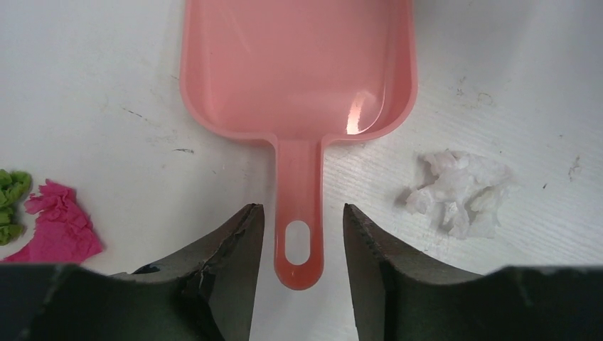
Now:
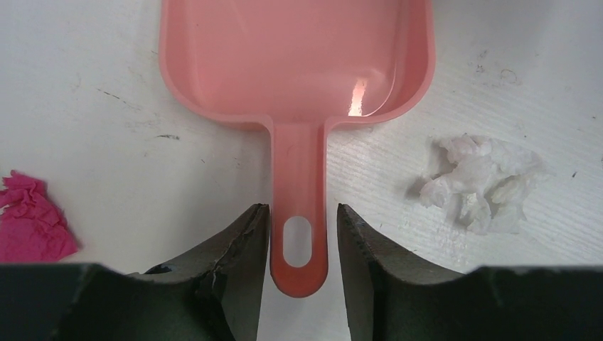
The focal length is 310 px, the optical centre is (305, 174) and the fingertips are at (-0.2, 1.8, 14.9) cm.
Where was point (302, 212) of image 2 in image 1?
[301, 217]
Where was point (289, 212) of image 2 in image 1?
[290, 216]
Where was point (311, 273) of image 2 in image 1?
[309, 269]
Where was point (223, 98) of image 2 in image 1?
[233, 116]
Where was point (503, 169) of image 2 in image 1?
[479, 181]
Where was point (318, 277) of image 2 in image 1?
[315, 273]
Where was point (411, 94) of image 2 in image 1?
[397, 115]
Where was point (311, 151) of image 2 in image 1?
[310, 164]
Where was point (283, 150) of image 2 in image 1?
[285, 163]
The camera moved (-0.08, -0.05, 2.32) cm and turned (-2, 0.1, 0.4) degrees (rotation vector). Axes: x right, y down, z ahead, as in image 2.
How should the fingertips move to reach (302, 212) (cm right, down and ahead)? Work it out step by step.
Match in image 1: (301, 217)
Lens distortion: small
With the camera's turn undone = (301, 217) rotated by (2, -0.1, -0.4) degrees = (301, 206)
Shift in y = 206 − 212 = -6 px, too small to triangulate
Depth ≈ 14.0 cm
Right of the camera = (x − centre x) × depth / focal length = (302 − 305) × 14.0 / 310 = -0.1 cm
Down from the camera = (y − centre y) × depth / focal length = (212 − 174) × 14.0 / 310 = 1.7 cm
From the fingertips = (right, down, depth) − fingertips = (-0.1, 1.7, 14.0) − (-0.2, 1.8, 14.9) = (0.1, -0.1, -0.9) cm
Between the fingers? yes
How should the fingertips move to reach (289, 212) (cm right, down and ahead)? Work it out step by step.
Match in image 1: (290, 216)
Lens distortion: small
With the camera's turn undone = (290, 216) rotated by (2, -0.1, -0.4) degrees = (290, 205)
Shift in y = 205 − 212 = -7 px, too small to triangulate
Depth ≈ 13.9 cm
Right of the camera = (x − centre x) × depth / focal length = (289 − 305) × 13.9 / 310 = -0.7 cm
Down from the camera = (y − centre y) × depth / focal length = (212 − 174) × 13.9 / 310 = 1.7 cm
From the fingertips = (right, down, depth) − fingertips = (-0.7, 1.7, 13.9) − (-0.2, 1.8, 14.9) = (-0.5, -0.1, -1.0) cm
Between the fingers? yes
